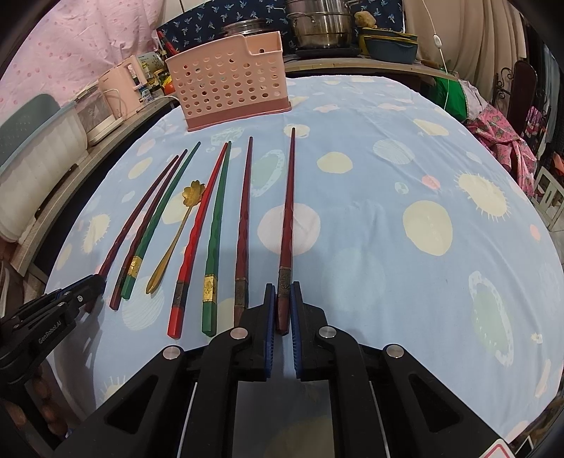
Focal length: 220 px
Q1. Estimate the camera's range to the point at (226, 248).
[A] 15.5 centimetres
[B] 7.5 centimetres
A1. [A] 15.5 centimetres

Q2. Please verify whether the lens is less than 20 centimetres from the basket at (229, 85).
[A] No
[B] Yes
A2. [A] No

Q3. Find the distance between the point at (183, 339) and the camera.
[A] 23.6 centimetres
[B] 5.6 centimetres
[C] 11.5 centimetres
A3. [C] 11.5 centimetres

